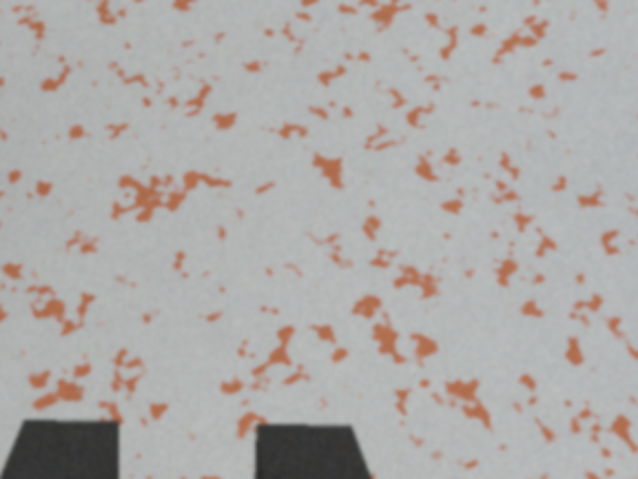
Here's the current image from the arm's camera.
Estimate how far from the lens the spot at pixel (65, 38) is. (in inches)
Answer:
The depth is 14.1 inches.
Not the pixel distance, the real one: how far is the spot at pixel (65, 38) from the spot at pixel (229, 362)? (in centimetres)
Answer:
Close to 13.3 centimetres.
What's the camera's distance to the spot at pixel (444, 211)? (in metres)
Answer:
Its depth is about 0.321 metres.
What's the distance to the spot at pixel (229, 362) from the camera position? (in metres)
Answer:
I'd say 0.293 metres.
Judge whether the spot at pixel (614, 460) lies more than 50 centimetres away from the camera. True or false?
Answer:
False
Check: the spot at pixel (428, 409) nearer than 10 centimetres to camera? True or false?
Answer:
False
